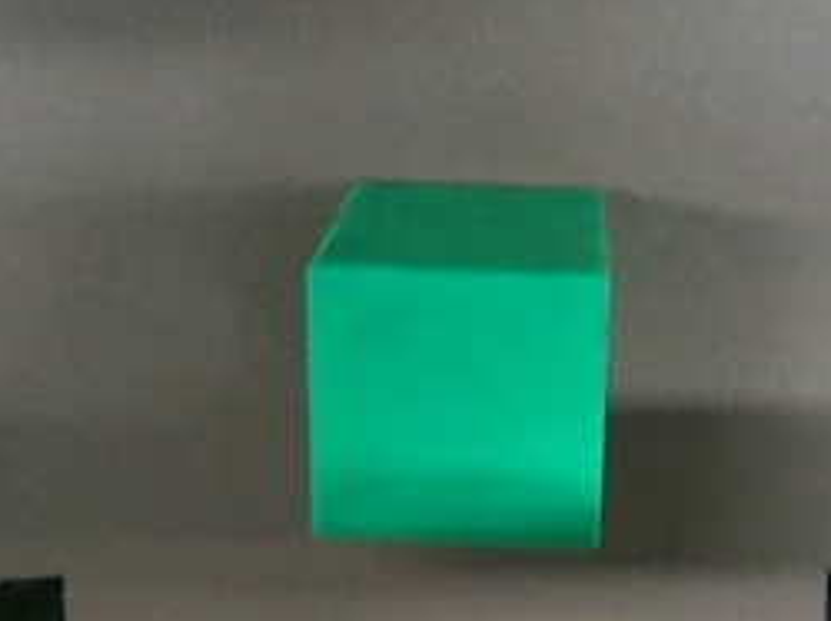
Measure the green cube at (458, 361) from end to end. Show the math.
Physical size ≈ 4.6 cm
Edges: (458, 184), (458, 542)
Apparent size = 542 − 184 = 358 px
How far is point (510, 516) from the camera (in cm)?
14.9
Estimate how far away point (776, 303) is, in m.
0.177
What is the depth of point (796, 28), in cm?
16.8
